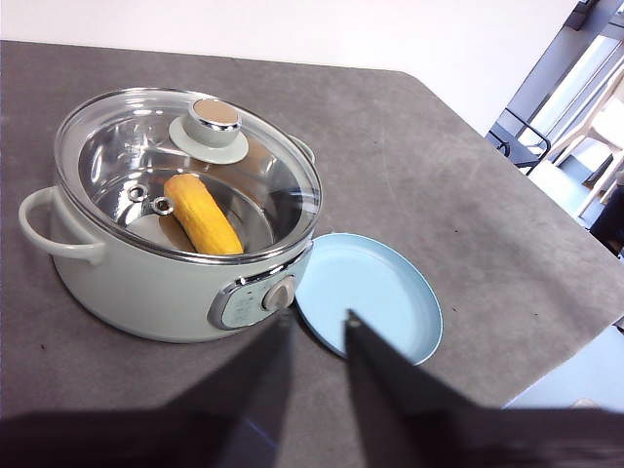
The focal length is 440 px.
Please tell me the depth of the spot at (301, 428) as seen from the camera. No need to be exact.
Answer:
Approximately 42 centimetres.
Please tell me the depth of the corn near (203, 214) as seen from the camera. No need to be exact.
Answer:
Approximately 44 centimetres.
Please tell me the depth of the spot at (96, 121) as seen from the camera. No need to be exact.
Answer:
Approximately 42 centimetres.
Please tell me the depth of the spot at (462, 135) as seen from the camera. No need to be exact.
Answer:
Approximately 105 centimetres.
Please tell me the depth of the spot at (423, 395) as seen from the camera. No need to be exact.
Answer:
Approximately 10 centimetres.
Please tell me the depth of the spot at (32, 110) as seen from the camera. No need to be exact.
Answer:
Approximately 59 centimetres.
